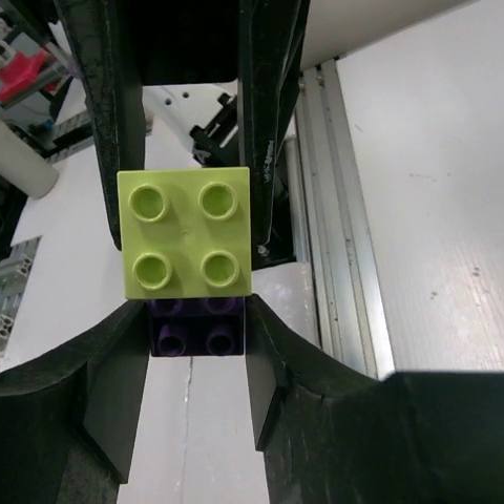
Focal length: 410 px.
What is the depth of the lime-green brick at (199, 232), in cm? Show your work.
Real size ≈ 3.1 cm
Edges: (121, 235), (249, 231)
Size in the image = √((249 - 121)² + (235 - 231)²) = 128 px
Depth = focal length · real size / size in the image = 410 · 3.1 / 128 = 9.9 cm
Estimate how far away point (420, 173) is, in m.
0.449
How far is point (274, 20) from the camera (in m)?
0.105
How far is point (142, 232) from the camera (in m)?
0.100
